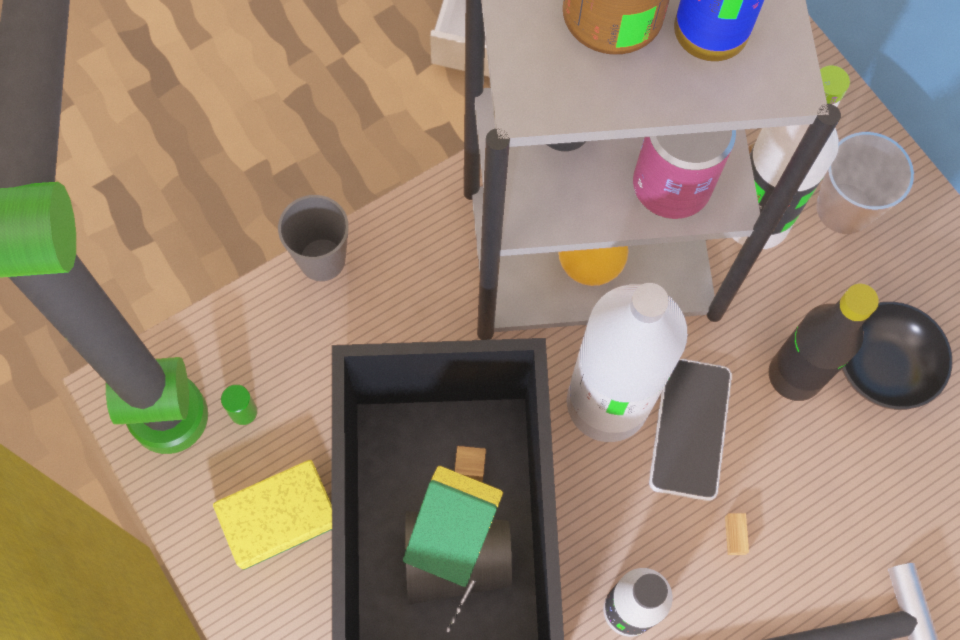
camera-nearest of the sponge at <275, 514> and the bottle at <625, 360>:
The bottle
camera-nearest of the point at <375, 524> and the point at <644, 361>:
The point at <644, 361>
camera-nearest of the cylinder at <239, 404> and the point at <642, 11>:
The point at <642, 11>
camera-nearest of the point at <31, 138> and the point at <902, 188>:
The point at <31, 138>
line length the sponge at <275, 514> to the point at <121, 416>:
0.18 metres
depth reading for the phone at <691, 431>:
1.31 metres
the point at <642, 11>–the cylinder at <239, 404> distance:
0.60 metres
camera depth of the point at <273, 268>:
1.37 metres
